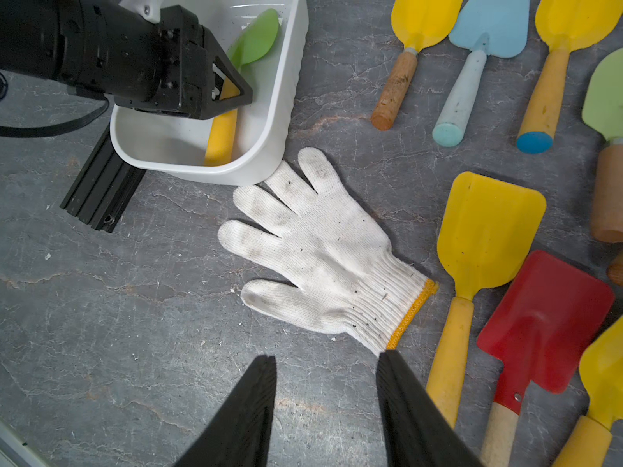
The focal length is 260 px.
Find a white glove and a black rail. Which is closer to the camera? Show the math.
White glove: pixel (322, 250), depth: about 25.4 cm
Black rail: pixel (99, 190), depth: about 29.4 cm
Depths: 25.4 < 29.4
Answer: white glove
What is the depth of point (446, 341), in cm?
21.6
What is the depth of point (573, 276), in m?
0.216
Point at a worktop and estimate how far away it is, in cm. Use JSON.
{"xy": [80, 303], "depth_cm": 29.0}
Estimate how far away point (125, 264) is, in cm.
29.2
